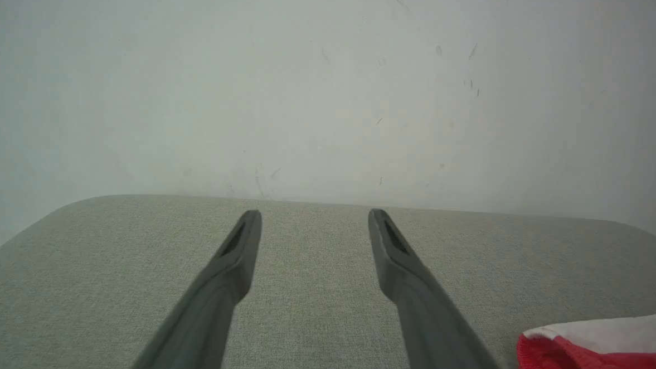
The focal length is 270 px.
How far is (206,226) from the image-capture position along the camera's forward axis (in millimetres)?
362

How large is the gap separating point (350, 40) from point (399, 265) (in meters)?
0.48

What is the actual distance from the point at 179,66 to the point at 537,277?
61.6cm

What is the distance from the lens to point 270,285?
0.27 metres

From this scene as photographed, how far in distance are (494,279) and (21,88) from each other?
823 mm

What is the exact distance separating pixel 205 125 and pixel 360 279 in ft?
1.36

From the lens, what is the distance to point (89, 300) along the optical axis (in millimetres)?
242

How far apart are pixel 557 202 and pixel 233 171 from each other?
2.464 ft

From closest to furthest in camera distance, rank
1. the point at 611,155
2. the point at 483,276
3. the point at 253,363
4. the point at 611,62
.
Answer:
the point at 253,363
the point at 483,276
the point at 611,62
the point at 611,155

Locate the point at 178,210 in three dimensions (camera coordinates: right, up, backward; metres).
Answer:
(-0.219, -0.038, -0.399)

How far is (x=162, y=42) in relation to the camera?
1.492 feet

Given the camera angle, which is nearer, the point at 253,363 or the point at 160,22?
the point at 253,363

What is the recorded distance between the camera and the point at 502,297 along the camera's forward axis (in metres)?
0.28

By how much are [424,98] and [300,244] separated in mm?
372

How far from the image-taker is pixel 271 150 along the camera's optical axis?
553 millimetres

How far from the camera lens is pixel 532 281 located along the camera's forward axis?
313 millimetres

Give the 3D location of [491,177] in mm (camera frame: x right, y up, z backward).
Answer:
(360, 15, -610)

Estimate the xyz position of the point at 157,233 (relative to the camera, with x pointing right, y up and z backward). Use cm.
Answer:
(-21.3, -6.1, -34.1)

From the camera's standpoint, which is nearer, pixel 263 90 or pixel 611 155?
pixel 263 90

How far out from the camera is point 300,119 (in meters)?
0.53

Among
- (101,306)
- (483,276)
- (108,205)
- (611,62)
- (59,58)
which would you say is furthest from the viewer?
(611,62)

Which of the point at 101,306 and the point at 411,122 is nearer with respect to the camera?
the point at 101,306

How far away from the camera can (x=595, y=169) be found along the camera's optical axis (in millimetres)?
615
